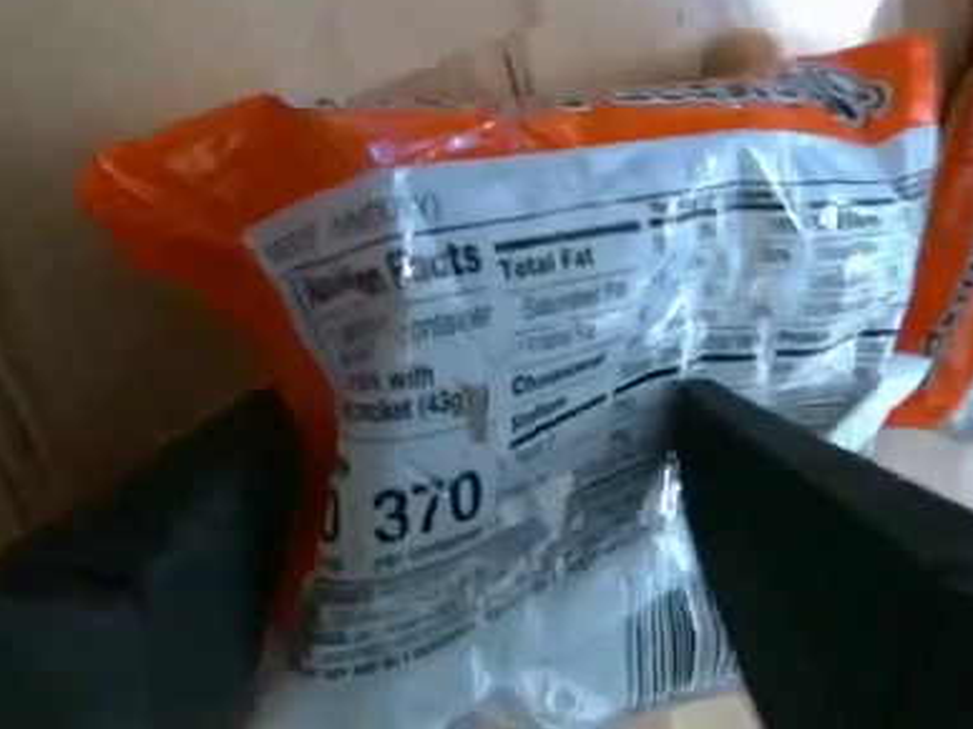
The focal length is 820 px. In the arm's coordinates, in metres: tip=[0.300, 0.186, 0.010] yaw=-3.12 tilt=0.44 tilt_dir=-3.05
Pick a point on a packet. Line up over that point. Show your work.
Packet: pixel (481, 265)
Spot straight below the gripper: (489, 418)
Error right in the image ≈ -0.010 m
Error up in the image ≈ 0.027 m
Image right, in the arm's axes = (cos(yaw), sin(yaw)) = (cos(-3.12), sin(-3.12)) = (-1.000, -0.022)
Image up, in the arm's axes = (-sin(yaw), cos(yaw)) = (0.022, -1.000)
Move = error right * image right + error up * image up = -0.010 * (-1.000, -0.022) + 0.027 * (0.022, -1.000) = (0.011, -0.027) m
Target = tip + move = (0.300, 0.186) + (0.011, -0.027) = (0.311, 0.159) m
Distance to move = sqrt(0.011^2 + (-0.027)^2) = 0.029 m
Lined up before the move (within 0.02 m)? 0.029 >= 0.02, so no
